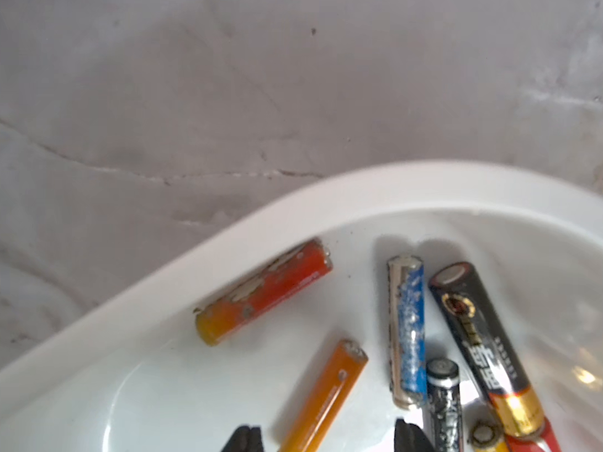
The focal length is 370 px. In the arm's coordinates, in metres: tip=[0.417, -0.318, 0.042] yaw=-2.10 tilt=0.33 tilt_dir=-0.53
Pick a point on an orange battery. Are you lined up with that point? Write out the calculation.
Orange battery: at (345, 363)
Where the gripper would land: (330, 392)
Offset right in the image ≈ 0.005 m
Offset up in the image ≈ 0.010 m
Image right, in the arm's axes = (cos(yaw), sin(yaw)) = (cos(-2.10), sin(-2.10)) = (-0.505, -0.863)
Image up, in the arm's axes = (-sin(yaw), cos(yaw)) = (0.863, -0.505)
Move = offset right * image right + offset up * image up = 0.005 * (-0.505, -0.863) + 0.010 * (0.863, -0.505) = (0.006, -0.009) m
New position = tip + move = (0.417, -0.318) + (0.006, -0.009) = (0.423, -0.327) m
Length of the move = sqrt(0.006^2 + (-0.009)^2) = 0.011 m
Lined up (within 0.02 m)? 0.011 < 0.02, so yes
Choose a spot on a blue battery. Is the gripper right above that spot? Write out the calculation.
Blue battery: at (405, 266)
Where the gripper would land: (330, 392)
Offset right in the image ≈ 0.022 m
Offset up in the image ≈ 0.040 m
Image right, in the arm's axes = (cos(yaw), sin(yaw)) = (cos(-2.10), sin(-2.10)) = (-0.505, -0.863)
Image up, in the arm's axes = (-sin(yaw), cos(yaw)) = (0.863, -0.505)
Move = offset right * image right + offset up * image up = 0.022 * (-0.505, -0.863) + 0.040 * (0.863, -0.505) = (0.023, -0.039) m
New position = tip + move = (0.417, -0.318) + (0.023, -0.039) = (0.440, -0.357) m
Length of the move = sqrt(0.023^2 + (-0.039)^2) = 0.045 m
Lined up (within 0.02 m)? 0.045 >= 0.02, so no
